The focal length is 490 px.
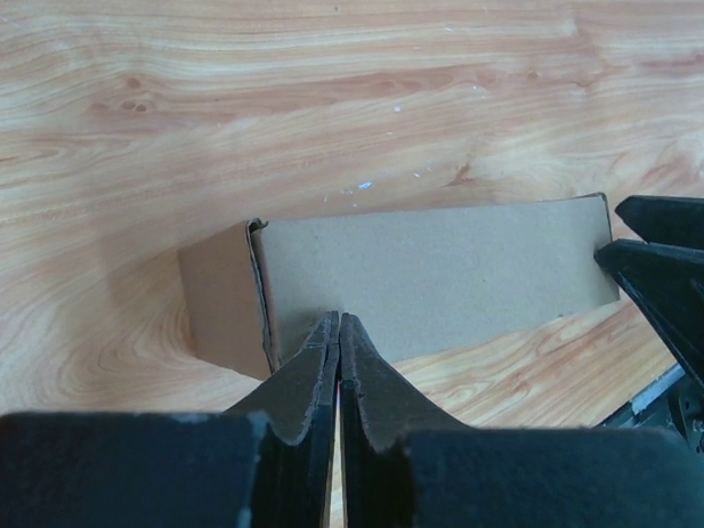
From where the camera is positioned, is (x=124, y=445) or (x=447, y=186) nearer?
(x=124, y=445)

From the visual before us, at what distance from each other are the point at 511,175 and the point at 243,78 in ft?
0.624

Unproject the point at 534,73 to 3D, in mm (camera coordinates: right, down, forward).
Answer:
(132, -138, 357)

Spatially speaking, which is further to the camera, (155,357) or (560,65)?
(560,65)

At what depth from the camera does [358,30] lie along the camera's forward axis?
0.280 m

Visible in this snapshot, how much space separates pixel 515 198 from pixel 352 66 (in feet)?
0.468

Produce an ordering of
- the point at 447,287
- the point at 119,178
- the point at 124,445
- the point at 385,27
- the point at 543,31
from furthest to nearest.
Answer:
the point at 543,31
the point at 385,27
the point at 119,178
the point at 447,287
the point at 124,445

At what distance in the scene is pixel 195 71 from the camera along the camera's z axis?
0.229 m

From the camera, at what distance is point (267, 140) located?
246 mm

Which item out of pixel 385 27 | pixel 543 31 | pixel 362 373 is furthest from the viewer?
pixel 543 31

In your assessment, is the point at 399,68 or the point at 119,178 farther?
the point at 399,68

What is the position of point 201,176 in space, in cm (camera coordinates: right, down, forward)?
(-7.0, -4.1, 22.7)

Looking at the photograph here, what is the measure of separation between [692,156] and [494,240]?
15.61 inches

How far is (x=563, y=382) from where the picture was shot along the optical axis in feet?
1.141

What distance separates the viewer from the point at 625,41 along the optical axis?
425 mm

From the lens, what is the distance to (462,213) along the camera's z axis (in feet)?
0.604

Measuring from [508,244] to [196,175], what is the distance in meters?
0.141

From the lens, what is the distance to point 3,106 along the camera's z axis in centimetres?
18.8

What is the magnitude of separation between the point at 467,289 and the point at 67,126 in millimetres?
173

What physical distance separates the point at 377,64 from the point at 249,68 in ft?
0.260

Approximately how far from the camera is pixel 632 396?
1.279ft

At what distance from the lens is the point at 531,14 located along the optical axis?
361 mm

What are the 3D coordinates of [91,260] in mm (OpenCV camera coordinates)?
(-108, -1, 201)
